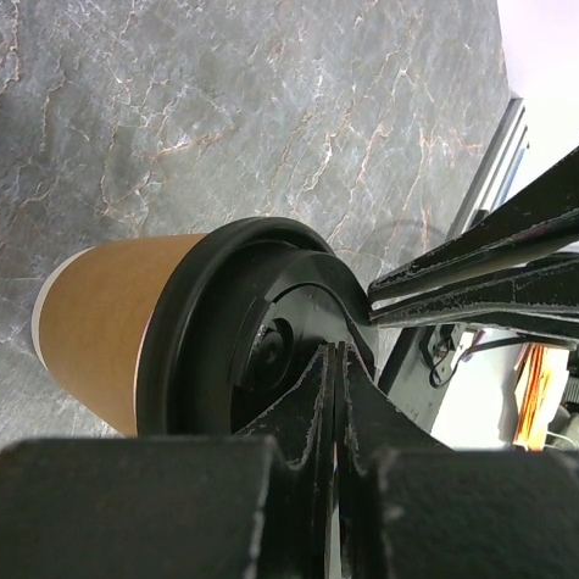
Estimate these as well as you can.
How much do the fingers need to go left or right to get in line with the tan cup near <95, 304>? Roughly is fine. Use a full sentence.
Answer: Measured sideways from the fingers, the position of the tan cup near <95, 304> is 0.07 meters to the left.
